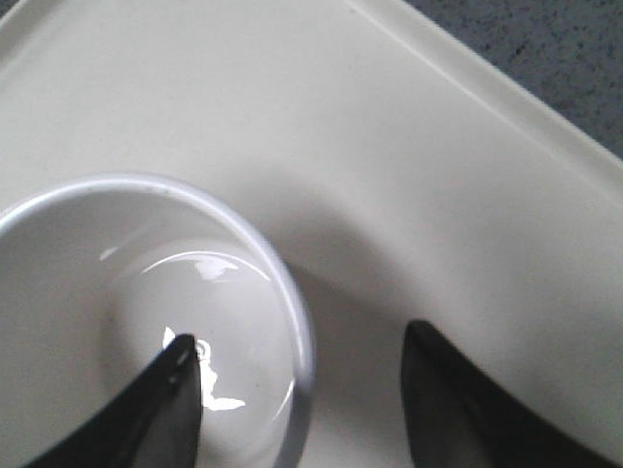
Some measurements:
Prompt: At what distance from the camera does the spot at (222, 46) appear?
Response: The distance from the camera to the spot at (222, 46) is 23.3cm.

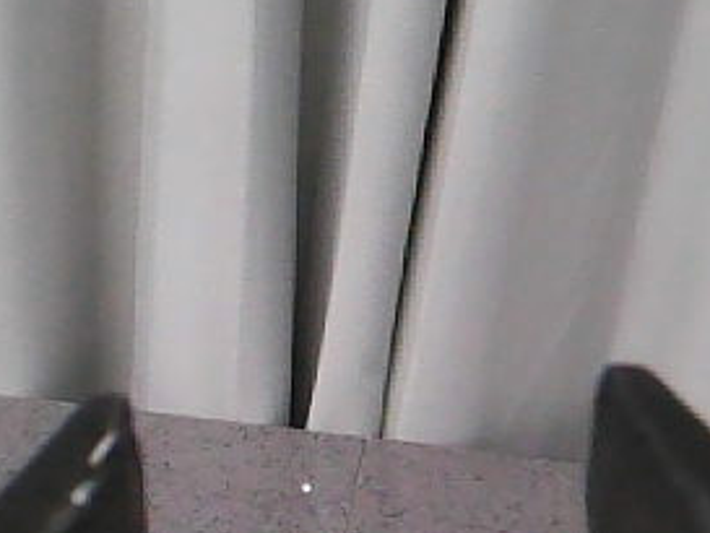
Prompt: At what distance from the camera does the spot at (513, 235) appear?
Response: The distance from the camera to the spot at (513, 235) is 66.2cm.

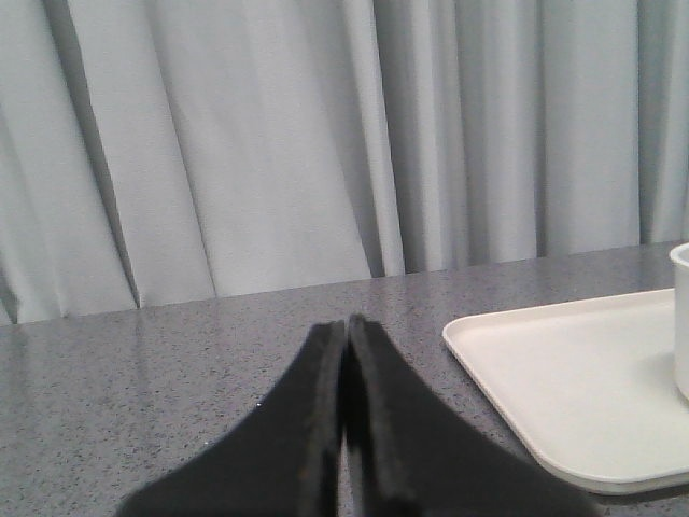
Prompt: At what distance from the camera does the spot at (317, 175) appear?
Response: The distance from the camera to the spot at (317, 175) is 61.7cm.

